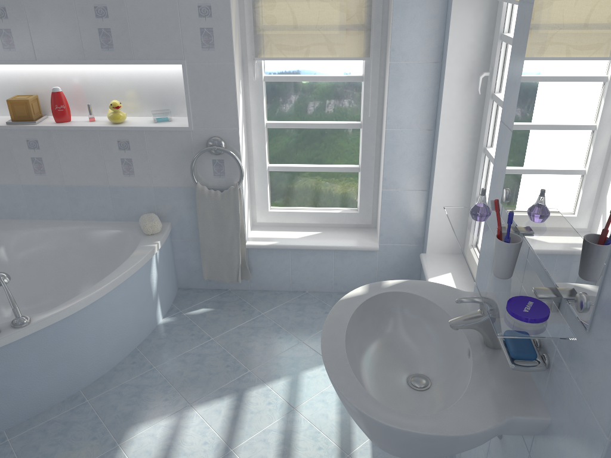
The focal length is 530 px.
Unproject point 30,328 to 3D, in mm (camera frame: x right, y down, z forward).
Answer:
(-1131, 411, 2178)

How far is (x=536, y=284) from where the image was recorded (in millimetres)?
1195

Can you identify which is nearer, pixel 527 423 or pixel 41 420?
pixel 527 423

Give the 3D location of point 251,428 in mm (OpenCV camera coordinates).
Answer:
(-229, 847, 2247)

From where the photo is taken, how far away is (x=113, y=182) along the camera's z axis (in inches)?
116

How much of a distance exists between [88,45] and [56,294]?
138 cm

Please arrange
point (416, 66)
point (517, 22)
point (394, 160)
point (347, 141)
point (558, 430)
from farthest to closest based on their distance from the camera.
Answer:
point (347, 141) → point (394, 160) → point (416, 66) → point (517, 22) → point (558, 430)

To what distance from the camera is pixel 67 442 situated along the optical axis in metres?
2.19

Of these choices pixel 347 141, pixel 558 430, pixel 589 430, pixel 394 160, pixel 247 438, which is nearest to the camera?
pixel 589 430

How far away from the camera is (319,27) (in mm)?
2679

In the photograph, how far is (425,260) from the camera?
112 inches

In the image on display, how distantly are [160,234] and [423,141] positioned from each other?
1.50m

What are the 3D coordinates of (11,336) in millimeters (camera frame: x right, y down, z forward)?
(-1182, 433, 2129)

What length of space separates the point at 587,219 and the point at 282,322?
6.81 feet

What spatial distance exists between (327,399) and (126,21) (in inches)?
80.0

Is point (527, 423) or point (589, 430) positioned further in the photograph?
point (527, 423)

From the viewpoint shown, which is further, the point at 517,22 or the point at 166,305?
the point at 166,305

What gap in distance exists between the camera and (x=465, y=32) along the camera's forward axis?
7.86 ft

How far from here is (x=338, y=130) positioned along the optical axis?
294cm

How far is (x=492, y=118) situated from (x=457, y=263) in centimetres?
79

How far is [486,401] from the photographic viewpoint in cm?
123

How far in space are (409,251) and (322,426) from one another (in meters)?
1.17

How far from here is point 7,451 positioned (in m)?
2.15
